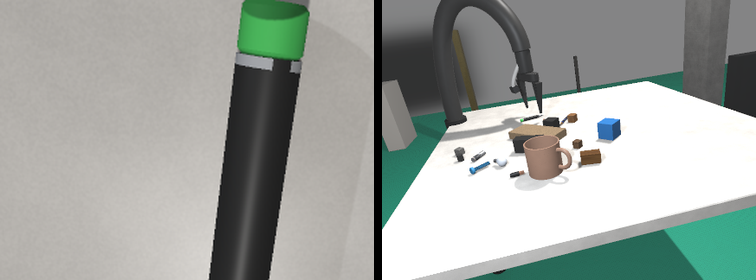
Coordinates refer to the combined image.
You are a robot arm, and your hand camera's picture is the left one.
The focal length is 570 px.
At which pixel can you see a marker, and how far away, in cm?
[249, 194], 10.8 cm

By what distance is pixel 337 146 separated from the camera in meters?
0.116

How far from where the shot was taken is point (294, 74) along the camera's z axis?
4.13 inches

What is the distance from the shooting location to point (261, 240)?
0.110m

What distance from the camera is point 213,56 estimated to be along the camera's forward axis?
117 millimetres

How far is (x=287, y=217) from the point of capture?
12.0 centimetres

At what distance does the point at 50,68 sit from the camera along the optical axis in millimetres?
121
